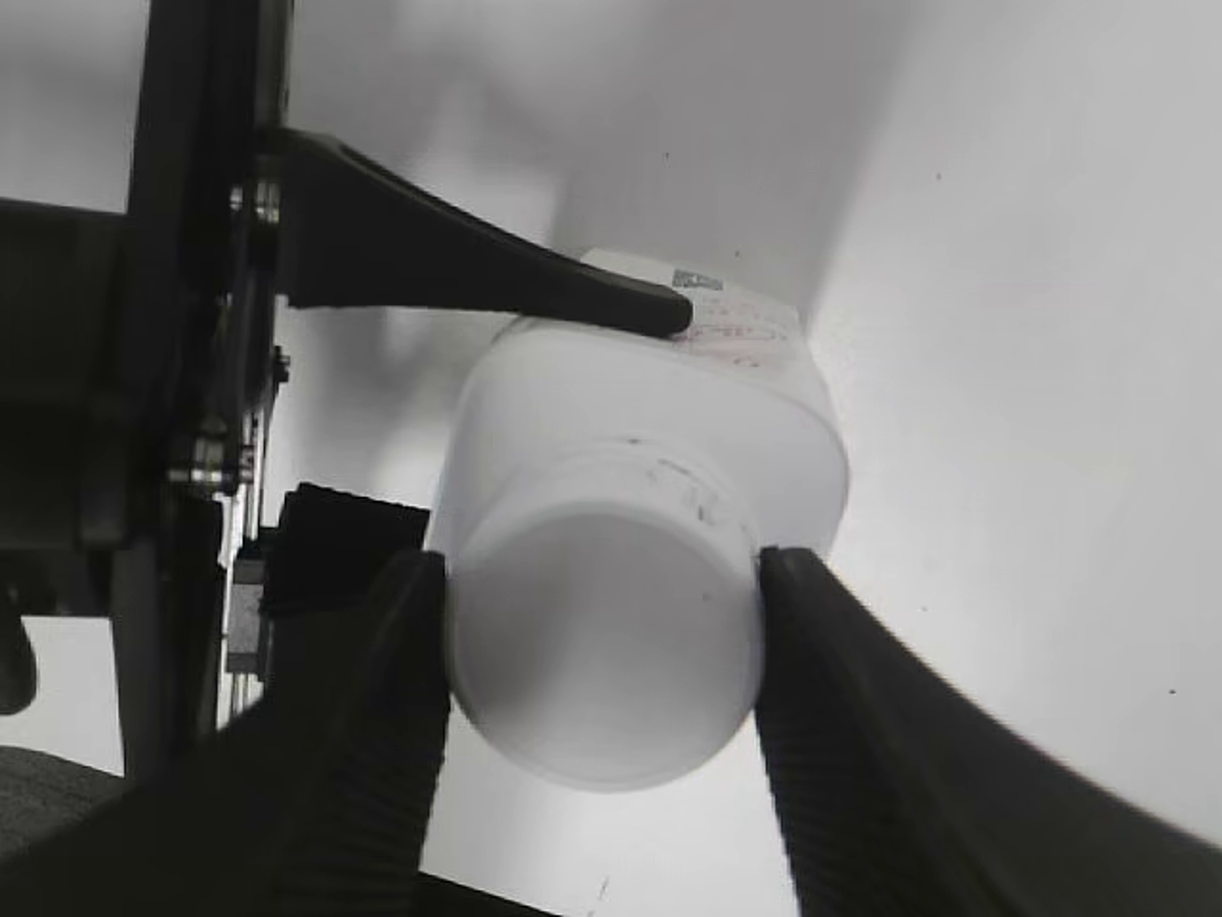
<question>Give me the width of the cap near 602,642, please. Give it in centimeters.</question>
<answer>3.4</answer>
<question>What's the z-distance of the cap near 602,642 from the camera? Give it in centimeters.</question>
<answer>10.3</answer>
